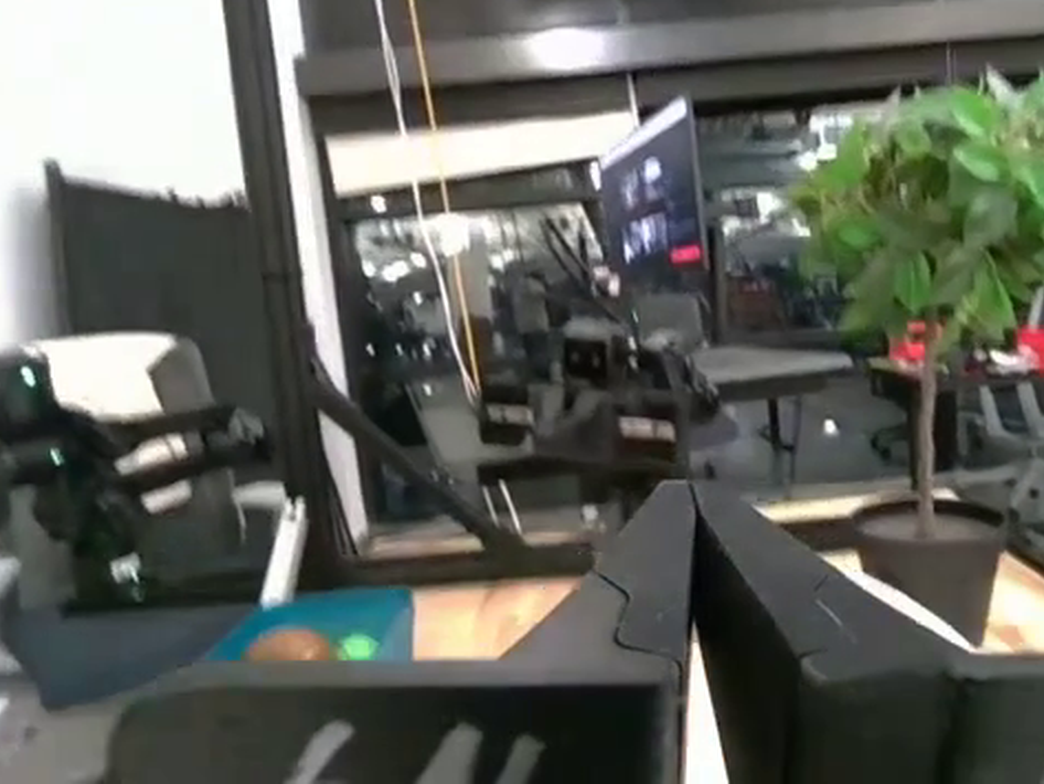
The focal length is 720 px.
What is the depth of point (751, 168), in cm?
388.9
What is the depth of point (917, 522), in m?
0.608
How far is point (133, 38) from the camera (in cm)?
317.6
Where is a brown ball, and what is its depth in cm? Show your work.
Pixel: (290, 643)
Edges: (252, 644), (329, 644)
Size in pixels = 329 - 252 = 77 px
True size ~ 5.3 cm
Distance = focal length * true size / size in pixels = 720 * 5.3 / 77 = 49.6 cm
